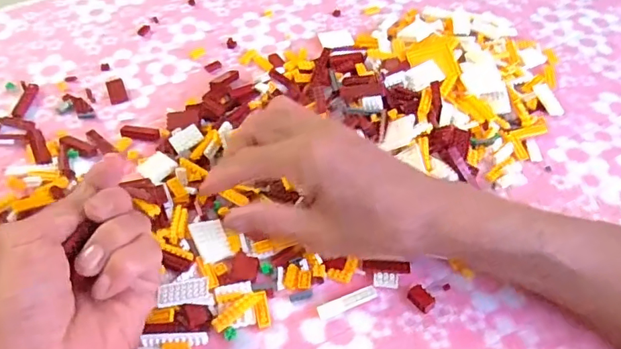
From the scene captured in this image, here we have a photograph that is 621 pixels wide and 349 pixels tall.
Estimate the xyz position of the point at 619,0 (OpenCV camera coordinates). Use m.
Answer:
(0.354, -0.199, 0.565)

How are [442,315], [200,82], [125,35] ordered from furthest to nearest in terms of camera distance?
1. [125,35]
2. [200,82]
3. [442,315]

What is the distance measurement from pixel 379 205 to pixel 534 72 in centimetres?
28.2

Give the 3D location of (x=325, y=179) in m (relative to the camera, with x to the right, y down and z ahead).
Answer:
(0.009, 0.003, 0.282)

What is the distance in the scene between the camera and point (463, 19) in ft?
1.690

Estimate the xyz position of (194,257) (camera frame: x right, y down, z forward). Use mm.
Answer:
(-79, 57, 337)

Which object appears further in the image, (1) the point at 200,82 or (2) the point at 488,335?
(1) the point at 200,82

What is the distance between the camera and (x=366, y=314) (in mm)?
317

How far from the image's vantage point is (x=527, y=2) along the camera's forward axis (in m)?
0.567

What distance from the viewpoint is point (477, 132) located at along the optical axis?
1.370 ft

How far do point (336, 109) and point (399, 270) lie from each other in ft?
0.531

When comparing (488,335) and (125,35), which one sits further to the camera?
(125,35)

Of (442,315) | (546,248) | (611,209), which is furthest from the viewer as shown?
(611,209)

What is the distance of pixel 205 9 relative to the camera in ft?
1.854

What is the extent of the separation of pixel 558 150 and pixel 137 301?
0.348 m

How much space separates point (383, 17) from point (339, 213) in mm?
335

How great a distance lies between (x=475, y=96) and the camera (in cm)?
43.2

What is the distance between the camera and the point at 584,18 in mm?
545

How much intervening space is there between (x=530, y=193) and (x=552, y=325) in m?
0.109

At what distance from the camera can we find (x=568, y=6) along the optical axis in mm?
561

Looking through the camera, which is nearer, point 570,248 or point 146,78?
point 570,248

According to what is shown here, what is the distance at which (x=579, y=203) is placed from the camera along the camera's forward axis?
1.229 ft

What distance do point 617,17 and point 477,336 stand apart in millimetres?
433
